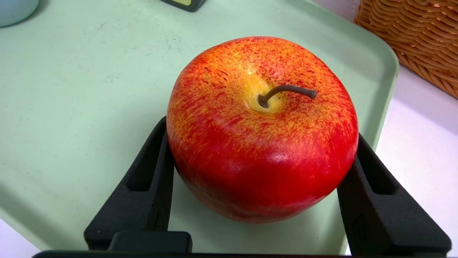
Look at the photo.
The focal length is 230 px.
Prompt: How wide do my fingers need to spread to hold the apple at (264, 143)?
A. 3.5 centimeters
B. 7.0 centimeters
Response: B.

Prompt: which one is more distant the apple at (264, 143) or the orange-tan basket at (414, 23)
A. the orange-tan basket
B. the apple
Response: A.

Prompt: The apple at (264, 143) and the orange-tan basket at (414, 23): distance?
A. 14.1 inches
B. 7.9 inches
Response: B.

